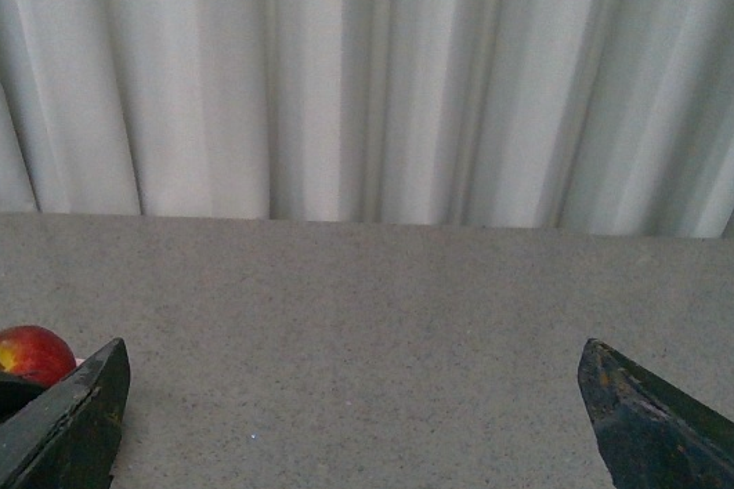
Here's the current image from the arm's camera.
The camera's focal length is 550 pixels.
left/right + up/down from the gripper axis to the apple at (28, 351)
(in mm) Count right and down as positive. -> -184, 178
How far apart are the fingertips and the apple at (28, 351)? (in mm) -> 320
